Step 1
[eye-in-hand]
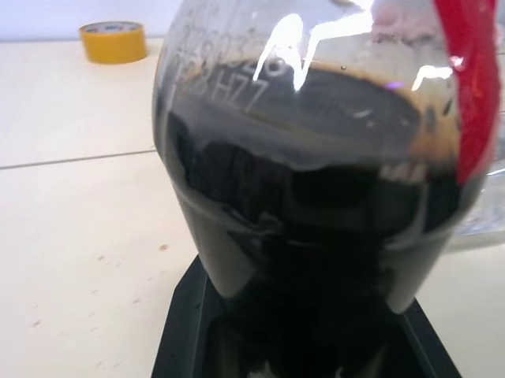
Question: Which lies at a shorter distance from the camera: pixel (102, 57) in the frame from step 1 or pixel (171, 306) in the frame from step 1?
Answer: pixel (171, 306) in the frame from step 1

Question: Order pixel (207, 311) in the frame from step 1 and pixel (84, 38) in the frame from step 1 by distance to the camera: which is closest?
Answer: pixel (207, 311) in the frame from step 1

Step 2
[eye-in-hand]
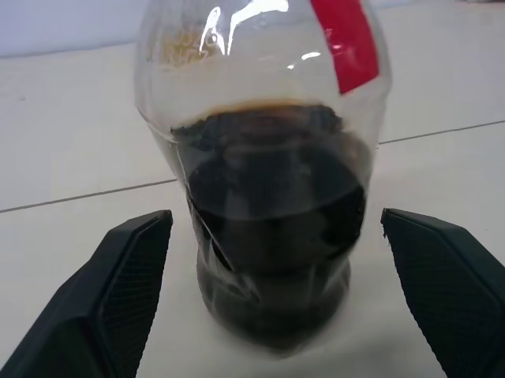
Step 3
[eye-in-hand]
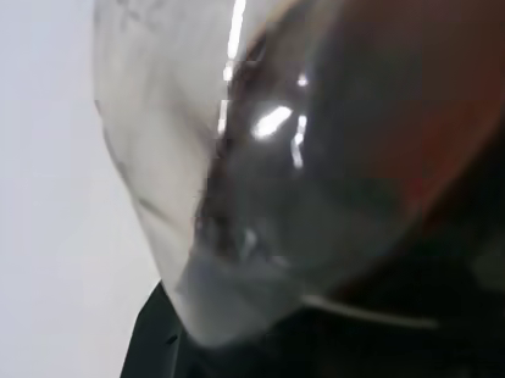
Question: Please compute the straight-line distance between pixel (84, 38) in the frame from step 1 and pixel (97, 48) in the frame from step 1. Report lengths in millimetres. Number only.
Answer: 22

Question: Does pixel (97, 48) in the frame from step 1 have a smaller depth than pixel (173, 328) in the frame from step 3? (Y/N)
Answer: N

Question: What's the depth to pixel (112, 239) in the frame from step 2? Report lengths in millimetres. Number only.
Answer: 74

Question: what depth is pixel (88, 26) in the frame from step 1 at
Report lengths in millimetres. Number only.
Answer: 431

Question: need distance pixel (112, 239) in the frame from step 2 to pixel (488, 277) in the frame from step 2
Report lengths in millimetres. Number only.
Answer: 81

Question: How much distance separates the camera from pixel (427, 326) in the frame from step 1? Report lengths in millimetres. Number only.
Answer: 74

